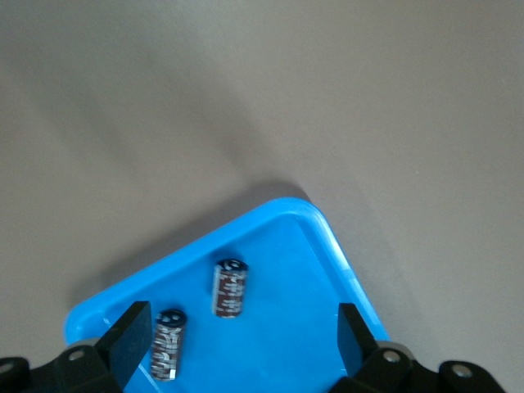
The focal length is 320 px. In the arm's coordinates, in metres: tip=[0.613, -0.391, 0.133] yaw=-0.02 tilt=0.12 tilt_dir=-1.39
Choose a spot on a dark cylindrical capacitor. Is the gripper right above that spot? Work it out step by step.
Dark cylindrical capacitor: pixel (232, 270)
Where the gripper would land: (249, 237)
Error right in the picture ≈ -0.016 m
Error up in the picture ≈ -0.021 m
Picture right, in the arm's axes = (cos(yaw), sin(yaw)) = (cos(-0.02), sin(-0.02)) = (1.000, -0.020)
Picture up, in the arm's axes = (-sin(yaw), cos(yaw)) = (0.020, 1.000)
Move = error right × picture right + error up × picture up = -0.016 × (1.000, -0.020) + (-0.021) × (0.020, 1.000) = (-0.016, -0.021) m
New position = tip + move = (0.613, -0.391) + (-0.016, -0.021) = (0.597, -0.412) m
Distance to move = √((-0.016)² + (-0.021)²) = 0.026 m
Lined up (within 0.02 m)? 0.026 ≥ 0.02, so no
